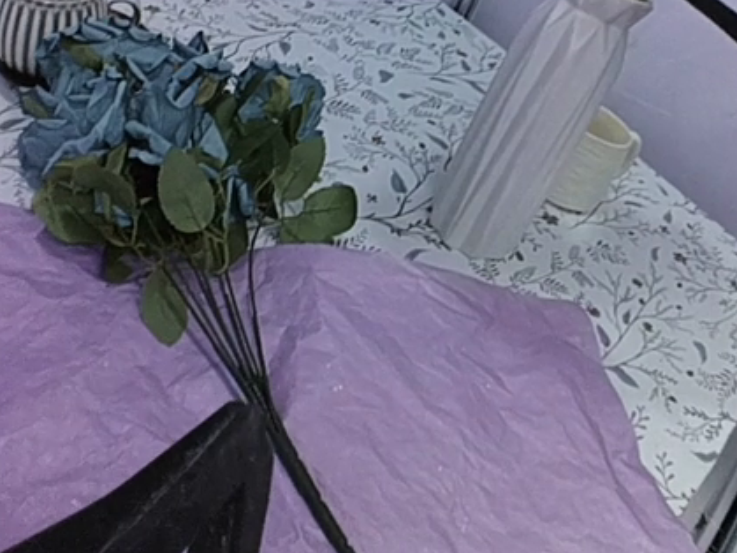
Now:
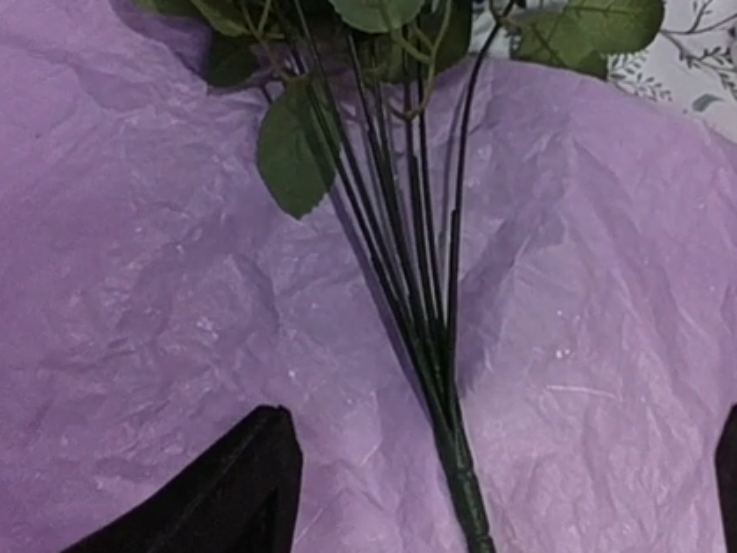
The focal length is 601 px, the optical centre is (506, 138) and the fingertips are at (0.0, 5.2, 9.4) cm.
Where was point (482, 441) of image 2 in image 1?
[300, 442]
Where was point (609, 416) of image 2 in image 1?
[381, 424]
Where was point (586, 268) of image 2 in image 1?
[339, 341]
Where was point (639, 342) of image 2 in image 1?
[389, 380]
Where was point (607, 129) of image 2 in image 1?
[336, 268]
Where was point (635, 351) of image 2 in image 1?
[388, 385]
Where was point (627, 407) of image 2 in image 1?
[393, 418]
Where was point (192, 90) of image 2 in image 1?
[97, 286]
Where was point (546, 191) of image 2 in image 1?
[306, 305]
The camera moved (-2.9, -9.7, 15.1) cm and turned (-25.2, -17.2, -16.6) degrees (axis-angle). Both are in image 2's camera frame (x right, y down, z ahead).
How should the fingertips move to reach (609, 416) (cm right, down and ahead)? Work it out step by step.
Same point in image 1: (381, 424)
Lens distortion: large, but it mostly cancels out here
Without the rotation = (381, 424) rotated by (25.2, 17.2, 16.6) degrees = (535, 122)
Shift in y = 122 - 416 = -294 px
Pixels from centre = 122 - 138 = -16 px
Depth = (focal length * move down - pixels from centre * move ahead) / shift = (601 * (-9.7) - (-16) * 15.1) / (-294) = (-5829.7 - (-241.6)) / (-294) = -5588.1 / (-294) = 19.0 cm
Right of the camera ≈ 3.5 cm
Down from the camera ≈ 9.5 cm
From the fingertips = (right, down, depth) - fingertips = (3.5, 9.5, 19.0) - (0.0, 5.2, 9.4) = (3.5, 4.3, 9.6) cm
Would the fingertips close on that exact spot? no
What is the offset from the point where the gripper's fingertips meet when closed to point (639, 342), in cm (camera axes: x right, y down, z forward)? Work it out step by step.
Same point in image 1: (389, 380)
Lens distortion: large, but it mostly cancels out here
Without the rotation = (389, 380) rotated by (25.2, 17.2, 16.6) degrees = (551, 89)
Shift in y = 89 - 342 = -253 px
Pixels from centre = 89 - 138 = -49 px
Depth = (focal length * move down - pixels from centre * move ahead) / shift = (601 * (-9.7) - (-49) * 15.1) / (-253) = (-5829.7 - (-739.9)) / (-253) = -5089.8 / (-253) = 20.1 cm
Right of the camera ≈ 4.7 cm
Down from the camera ≈ 7.2 cm
From the fingertips = (right, down, depth) - fingertips = (4.7, 7.2, 20.1) - (0.0, 5.2, 9.4) = (4.7, 2.0, 10.7) cm
Would the fingertips close on that exact spot? no
